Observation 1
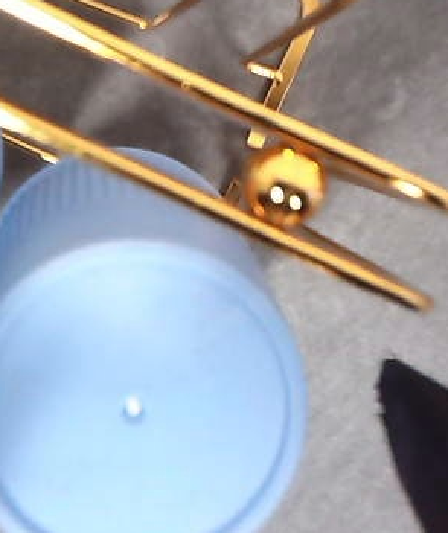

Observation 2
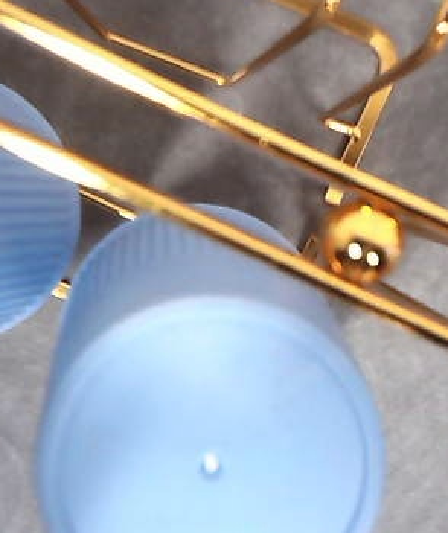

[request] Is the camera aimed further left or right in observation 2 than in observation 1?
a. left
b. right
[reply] a
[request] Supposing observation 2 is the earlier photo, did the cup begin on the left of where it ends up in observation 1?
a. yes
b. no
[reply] b
